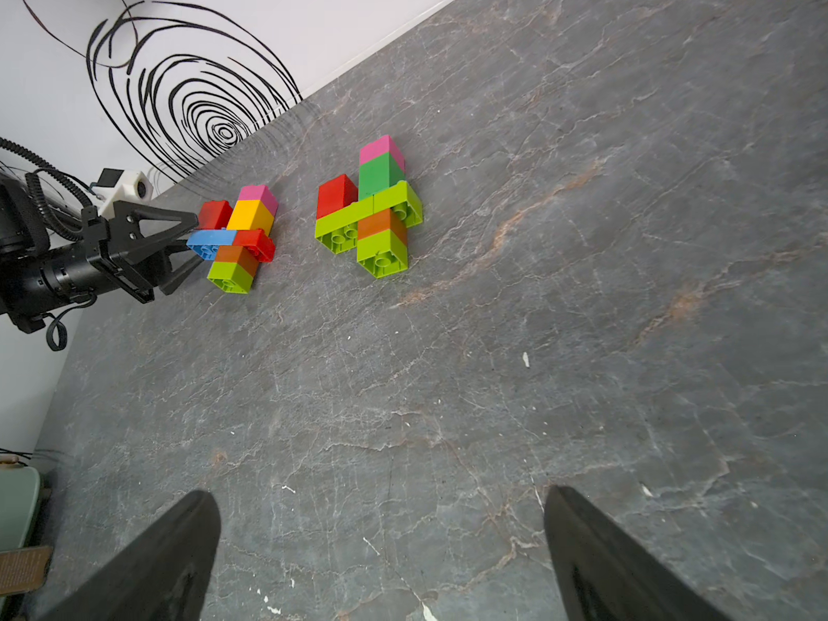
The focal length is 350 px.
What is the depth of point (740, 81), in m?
0.211
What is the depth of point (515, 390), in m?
0.219
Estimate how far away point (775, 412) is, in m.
0.159
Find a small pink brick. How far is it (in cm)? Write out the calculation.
Location: (253, 193)
Endpoints: (242, 188), (277, 205)
Apparent size = sqrt((277 - 242)**2 + (205 - 188)**2) = 39 px
Real size ~ 4.4 cm
Distance from the camera = focal length * real size / apparent size = 350 * 4.4 / 39 = 39.5 cm
